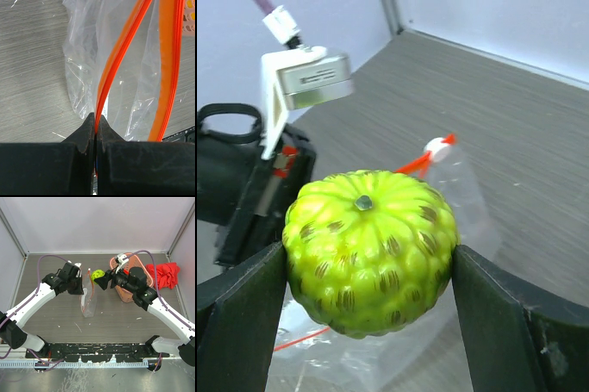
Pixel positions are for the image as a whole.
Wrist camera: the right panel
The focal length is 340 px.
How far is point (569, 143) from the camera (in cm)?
49.7
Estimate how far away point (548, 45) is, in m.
0.57
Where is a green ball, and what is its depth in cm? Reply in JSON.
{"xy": [370, 250], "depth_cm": 12.1}
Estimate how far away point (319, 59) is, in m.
0.19
